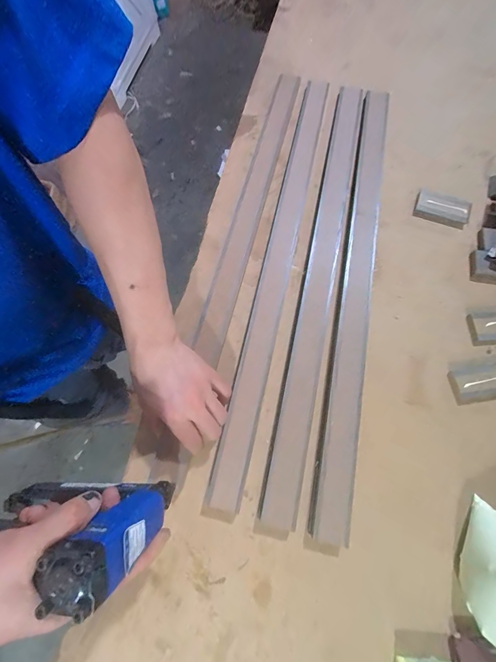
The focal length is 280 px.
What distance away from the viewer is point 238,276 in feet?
1.337

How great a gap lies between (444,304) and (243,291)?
11.56 inches

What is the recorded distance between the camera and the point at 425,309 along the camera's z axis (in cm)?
40.4

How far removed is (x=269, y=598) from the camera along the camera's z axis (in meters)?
0.314

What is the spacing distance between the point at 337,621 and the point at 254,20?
8.520ft

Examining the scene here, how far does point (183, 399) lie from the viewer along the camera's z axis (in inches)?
11.60

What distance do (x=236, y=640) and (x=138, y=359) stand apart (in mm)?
322

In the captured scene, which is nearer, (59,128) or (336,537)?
(59,128)

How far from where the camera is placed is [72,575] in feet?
0.578

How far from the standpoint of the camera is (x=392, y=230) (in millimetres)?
460

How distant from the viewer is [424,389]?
14.78 inches

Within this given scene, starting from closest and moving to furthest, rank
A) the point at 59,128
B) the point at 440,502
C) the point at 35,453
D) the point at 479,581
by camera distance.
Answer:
the point at 59,128, the point at 479,581, the point at 440,502, the point at 35,453

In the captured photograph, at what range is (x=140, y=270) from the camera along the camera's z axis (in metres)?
0.276

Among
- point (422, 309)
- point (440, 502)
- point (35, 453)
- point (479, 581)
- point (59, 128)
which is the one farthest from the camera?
point (35, 453)

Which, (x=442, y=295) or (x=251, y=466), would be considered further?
(x=442, y=295)

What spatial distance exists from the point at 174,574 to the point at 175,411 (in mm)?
196

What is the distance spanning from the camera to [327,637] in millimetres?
304

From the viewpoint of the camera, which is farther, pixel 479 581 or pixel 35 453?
pixel 35 453

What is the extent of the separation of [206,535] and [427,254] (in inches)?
19.53

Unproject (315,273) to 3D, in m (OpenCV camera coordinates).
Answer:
(0.099, -0.086, 0.411)

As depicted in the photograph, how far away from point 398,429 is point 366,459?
0.188 ft

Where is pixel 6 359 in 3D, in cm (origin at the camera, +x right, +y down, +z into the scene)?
(-27.1, 3.2, 31.1)

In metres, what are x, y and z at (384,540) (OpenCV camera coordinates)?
(0.162, 0.248, 0.330)
